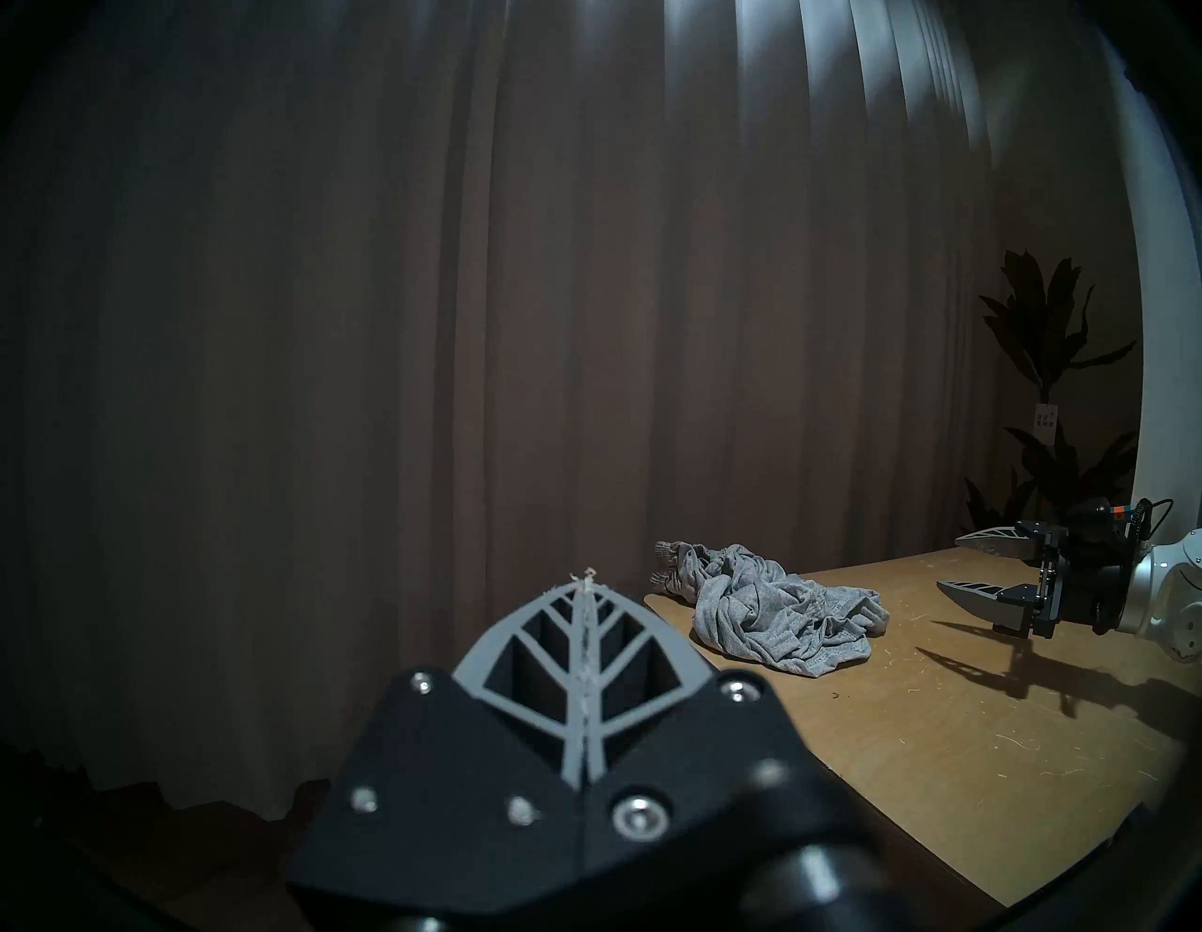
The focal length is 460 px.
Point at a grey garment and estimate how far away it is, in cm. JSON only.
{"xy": [761, 613], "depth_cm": 39.9}
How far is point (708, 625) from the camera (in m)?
0.404
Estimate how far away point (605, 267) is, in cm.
100.8
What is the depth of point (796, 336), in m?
1.174
